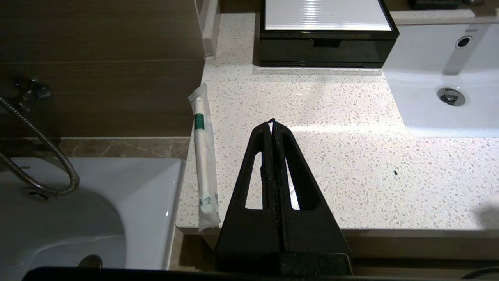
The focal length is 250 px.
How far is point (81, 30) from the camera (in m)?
0.427
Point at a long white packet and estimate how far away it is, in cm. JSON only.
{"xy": [198, 98], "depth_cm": 38.2}
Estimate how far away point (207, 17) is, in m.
0.472
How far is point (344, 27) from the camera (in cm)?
40.0
